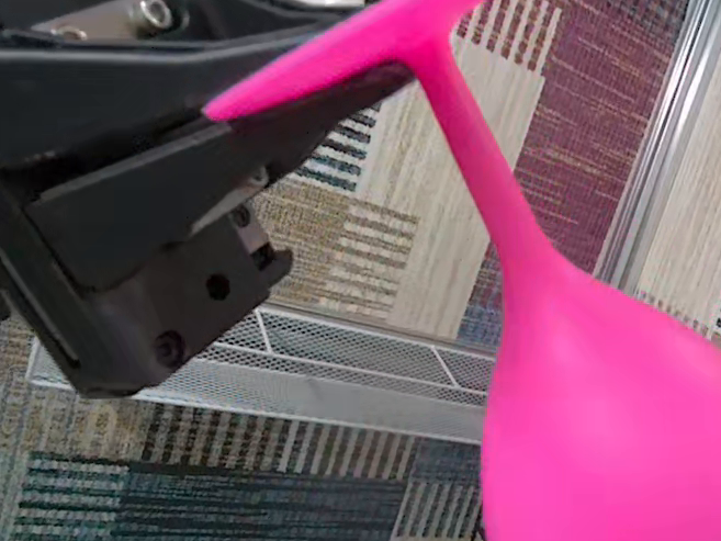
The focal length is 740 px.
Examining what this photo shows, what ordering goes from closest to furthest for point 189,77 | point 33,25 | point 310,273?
point 189,77 < point 33,25 < point 310,273

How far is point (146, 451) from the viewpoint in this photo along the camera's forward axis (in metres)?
0.711

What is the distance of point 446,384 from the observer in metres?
0.664

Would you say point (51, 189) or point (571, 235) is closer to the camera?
point (51, 189)

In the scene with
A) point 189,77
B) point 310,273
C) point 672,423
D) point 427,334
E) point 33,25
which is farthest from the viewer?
point 427,334

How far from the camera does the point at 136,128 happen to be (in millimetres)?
162

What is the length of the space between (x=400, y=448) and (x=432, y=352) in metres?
0.123

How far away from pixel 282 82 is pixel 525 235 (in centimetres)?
4.8

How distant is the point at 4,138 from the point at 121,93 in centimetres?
2.5

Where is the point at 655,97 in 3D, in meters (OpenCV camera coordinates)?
(0.306, -0.174, 0.741)

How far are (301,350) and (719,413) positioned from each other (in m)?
0.527

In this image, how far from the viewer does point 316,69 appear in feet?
0.428

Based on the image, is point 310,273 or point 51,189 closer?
point 51,189

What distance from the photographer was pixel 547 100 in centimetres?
71.2

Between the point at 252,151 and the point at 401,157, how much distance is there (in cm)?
54.4

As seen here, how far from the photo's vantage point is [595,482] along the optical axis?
0.425ft

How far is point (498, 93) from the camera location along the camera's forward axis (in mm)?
697

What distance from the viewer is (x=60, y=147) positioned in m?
0.168

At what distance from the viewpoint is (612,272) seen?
2.505 feet

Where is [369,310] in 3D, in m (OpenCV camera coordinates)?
(0.013, 0.036, 0.728)

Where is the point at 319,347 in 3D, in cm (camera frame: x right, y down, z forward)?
(-2.8, 6.1, 65.7)

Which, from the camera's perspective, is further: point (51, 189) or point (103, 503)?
point (103, 503)

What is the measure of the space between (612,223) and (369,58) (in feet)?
2.273
